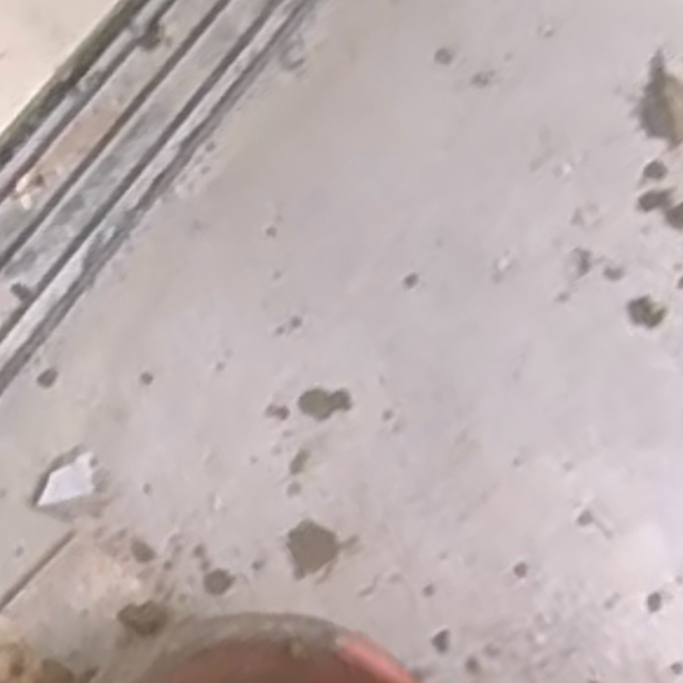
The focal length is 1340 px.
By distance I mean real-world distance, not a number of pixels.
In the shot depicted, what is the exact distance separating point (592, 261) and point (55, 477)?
17.44 inches

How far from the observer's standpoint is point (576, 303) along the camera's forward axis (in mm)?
1043

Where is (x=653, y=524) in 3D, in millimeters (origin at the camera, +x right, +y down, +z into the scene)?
(216, 129, 977)

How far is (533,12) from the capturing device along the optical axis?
45.53 inches

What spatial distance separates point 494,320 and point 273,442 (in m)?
0.198

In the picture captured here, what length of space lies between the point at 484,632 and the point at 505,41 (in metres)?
0.497

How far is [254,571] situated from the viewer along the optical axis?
92.7 centimetres

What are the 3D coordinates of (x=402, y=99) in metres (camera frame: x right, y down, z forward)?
(0.047, -0.195, 1.110)

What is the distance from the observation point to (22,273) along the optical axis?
961 millimetres

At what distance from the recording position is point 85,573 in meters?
0.887

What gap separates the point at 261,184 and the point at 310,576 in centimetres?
31.1

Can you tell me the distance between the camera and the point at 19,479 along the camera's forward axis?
923 millimetres

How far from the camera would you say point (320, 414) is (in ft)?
3.199

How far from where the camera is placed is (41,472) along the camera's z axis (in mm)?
926

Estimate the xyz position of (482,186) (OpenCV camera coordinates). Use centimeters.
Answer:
(10.8, -12.1, 108.1)

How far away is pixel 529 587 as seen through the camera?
947mm

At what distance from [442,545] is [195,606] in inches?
7.05

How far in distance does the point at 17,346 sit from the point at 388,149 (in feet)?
1.118
